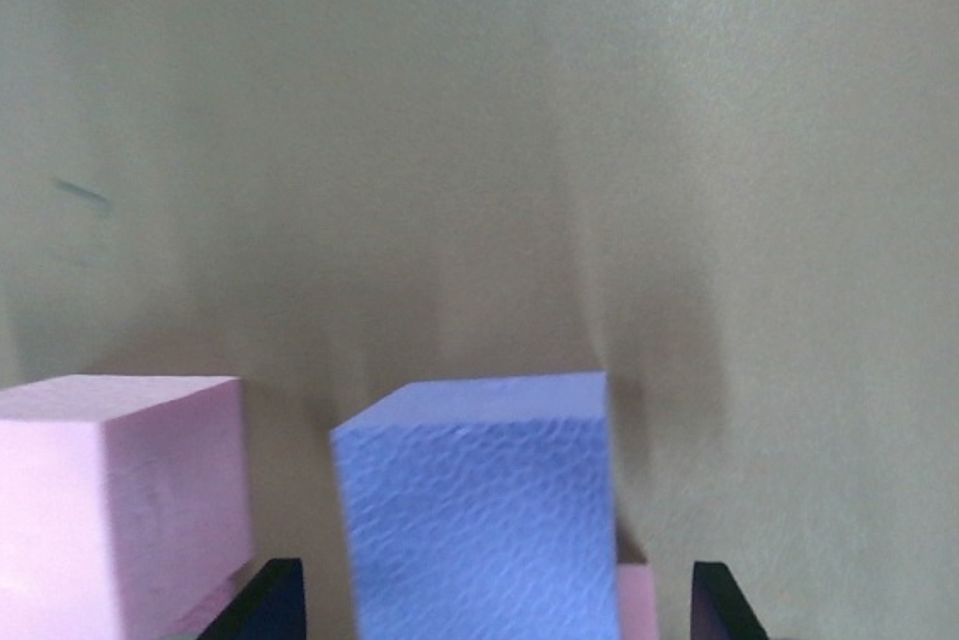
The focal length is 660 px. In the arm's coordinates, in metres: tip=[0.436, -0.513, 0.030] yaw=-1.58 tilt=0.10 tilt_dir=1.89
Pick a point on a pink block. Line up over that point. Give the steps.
Pink block: pixel (119, 513)
Where the gripper would land: (498, 598)
Gap right in the image: about -0.091 m
Gap up in the image: about 0.024 m
Image right, in the arm's axes = (cos(yaw), sin(yaw)) = (cos(-1.58), sin(-1.58)) = (-0.009, -1.000)
Image up, in the arm's axes = (-sin(yaw), cos(yaw)) = (1.000, -0.009)
Move = gap right * image right + gap up * image up = -0.091 * (-0.009, -1.000) + 0.024 * (1.000, -0.009) = (0.025, 0.091) m
New position = tip + move = (0.436, -0.513) + (0.025, 0.091) = (0.461, -0.422) m
Length of the move = sqrt(0.025^2 + 0.091^2) = 0.094 m
Already lined up (within 0.02 m)? 0.094 >= 0.02, so no
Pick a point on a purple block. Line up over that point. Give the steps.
Purple block: pixel (475, 482)
Where the gripper would land: (498, 598)
Gap right in the image: about 0.000 m
Gap up in the image: about 0.036 m
Image right, in the arm's axes = (cos(yaw), sin(yaw)) = (cos(-1.58), sin(-1.58)) = (-0.009, -1.000)
Image up, in the arm's axes = (-sin(yaw), cos(yaw)) = (1.000, -0.009)
Move = gap right * image right + gap up * image up = 0.000 * (-0.009, -1.000) + 0.036 * (1.000, -0.009) = (0.036, 0.000) m
New position = tip + move = (0.436, -0.513) + (0.036, 0.000) = (0.472, -0.513) m
Length of the move = sqrt(0.036^2 + 0.000^2) = 0.036 m
Already lined up (within 0.02 m)? 0.036 >= 0.02, so no
